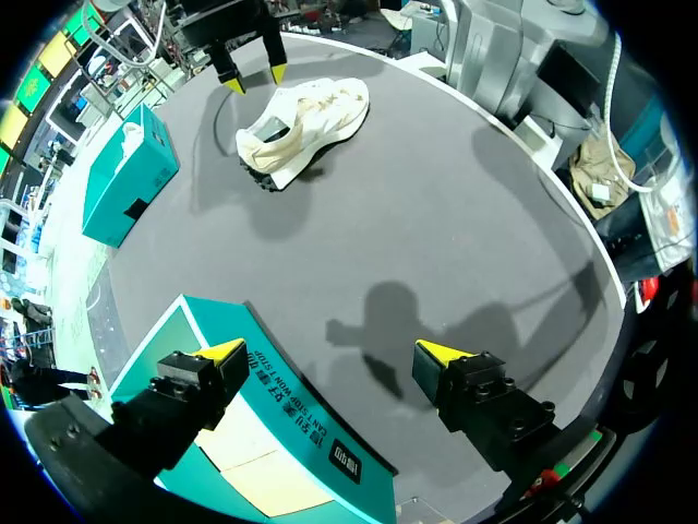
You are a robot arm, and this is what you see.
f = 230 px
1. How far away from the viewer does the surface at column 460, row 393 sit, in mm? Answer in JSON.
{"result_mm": 65}
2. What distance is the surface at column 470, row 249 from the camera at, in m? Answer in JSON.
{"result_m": 0.312}
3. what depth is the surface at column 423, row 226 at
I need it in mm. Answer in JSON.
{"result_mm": 329}
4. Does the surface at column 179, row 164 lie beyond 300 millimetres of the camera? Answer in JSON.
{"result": true}
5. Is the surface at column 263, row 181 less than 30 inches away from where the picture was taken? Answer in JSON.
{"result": true}
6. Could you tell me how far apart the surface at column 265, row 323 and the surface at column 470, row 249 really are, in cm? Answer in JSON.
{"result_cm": 32.9}
